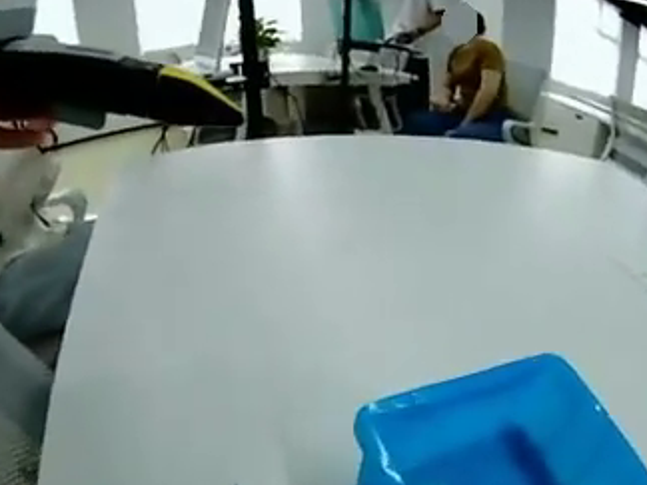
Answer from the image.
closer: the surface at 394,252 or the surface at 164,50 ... the surface at 394,252
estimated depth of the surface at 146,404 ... 0.210 metres
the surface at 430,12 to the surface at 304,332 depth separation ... 1.860 metres
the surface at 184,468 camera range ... 0.177 metres
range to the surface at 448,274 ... 0.350 metres
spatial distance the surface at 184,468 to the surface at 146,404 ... 0.051 metres
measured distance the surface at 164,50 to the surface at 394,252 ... 4.006 metres
